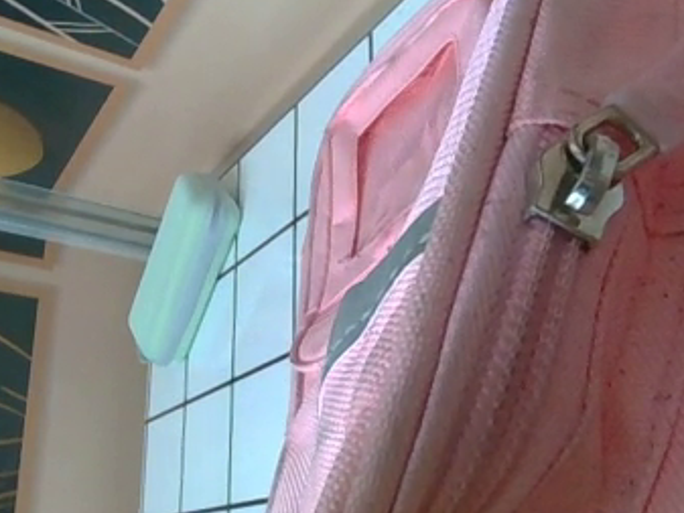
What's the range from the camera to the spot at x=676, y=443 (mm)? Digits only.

98

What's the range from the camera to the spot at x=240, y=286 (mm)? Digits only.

659

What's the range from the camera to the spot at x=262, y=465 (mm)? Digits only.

562

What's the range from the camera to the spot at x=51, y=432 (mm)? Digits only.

788

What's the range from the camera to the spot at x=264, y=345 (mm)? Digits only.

597

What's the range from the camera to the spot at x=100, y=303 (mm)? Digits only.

867

